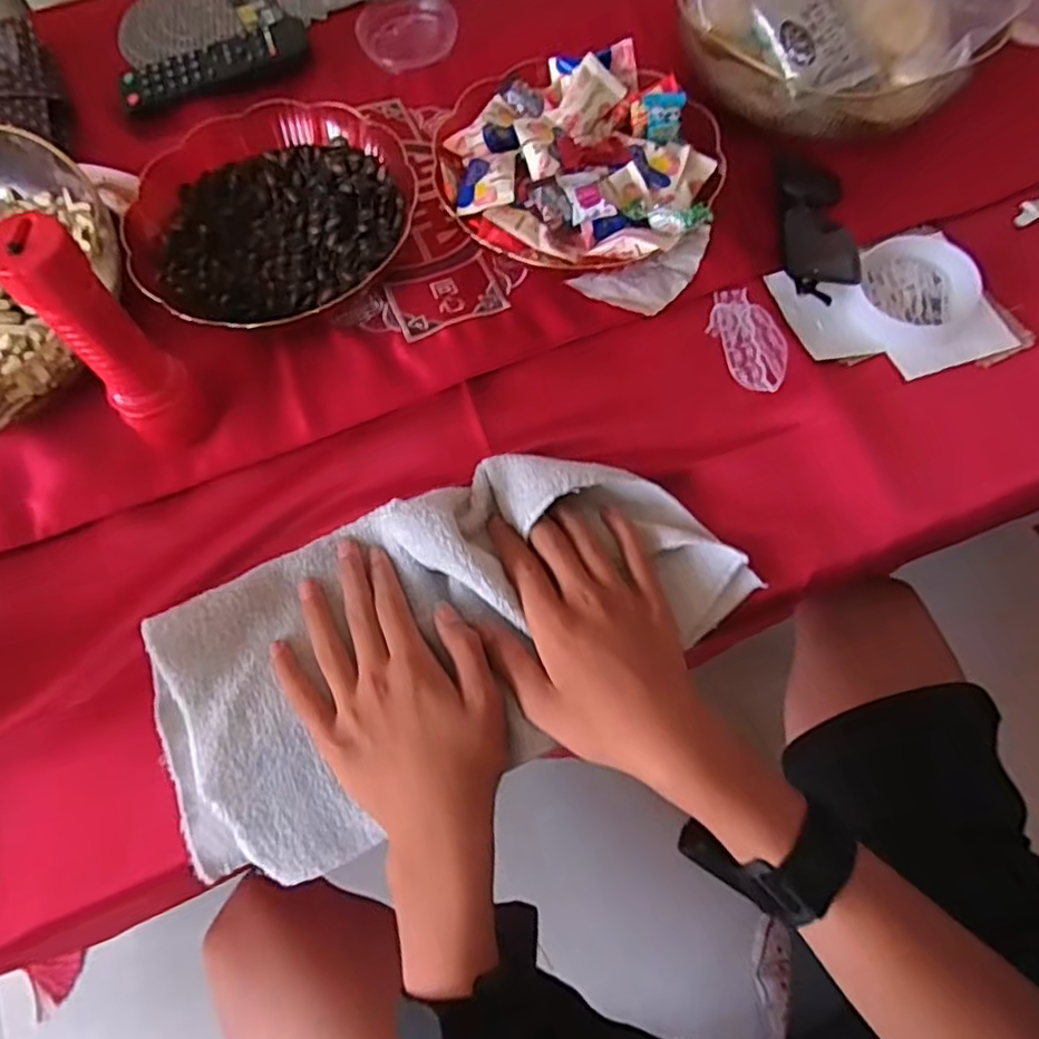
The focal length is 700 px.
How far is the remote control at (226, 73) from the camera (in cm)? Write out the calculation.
Opposite edges: (122, 102), (308, 38)
Physical size across the view ≈ 16.0 cm
Size in pixels = sqrt((308 - 122)^2 + (102 - 38)^2) = 197 px
Depth = focal length * physical size / size in pixels = 700 * 16.0 / 197 = 56.9 cm
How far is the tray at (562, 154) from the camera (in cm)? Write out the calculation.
Opposite edges: (435, 156), (725, 156)
Physical size across the view ≈ 20.6 cm
Size in pixels = 725 - 435 = 290 px
Depth = focal length * physical size / size in pixels = 700 * 20.6 / 290 = 49.7 cm
